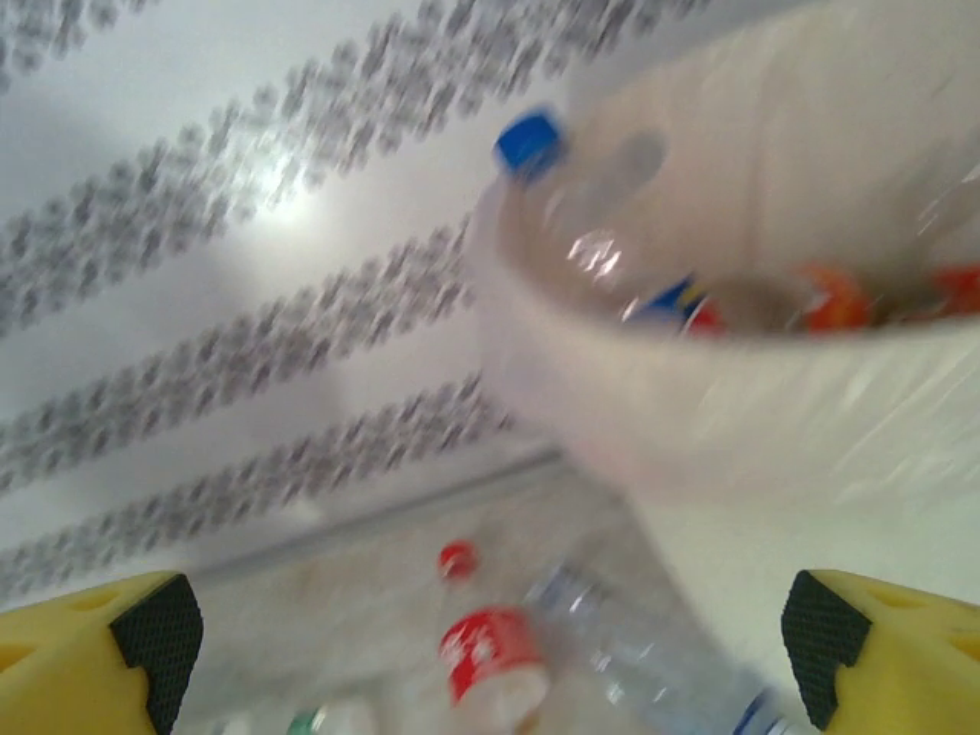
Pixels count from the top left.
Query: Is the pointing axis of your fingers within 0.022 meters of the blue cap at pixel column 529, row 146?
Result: nope
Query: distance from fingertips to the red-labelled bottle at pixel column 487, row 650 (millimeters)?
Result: About 315 millimeters from the red-labelled bottle at pixel column 487, row 650.
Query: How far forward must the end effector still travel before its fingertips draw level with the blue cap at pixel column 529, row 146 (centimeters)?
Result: Still 20.7 centimeters.
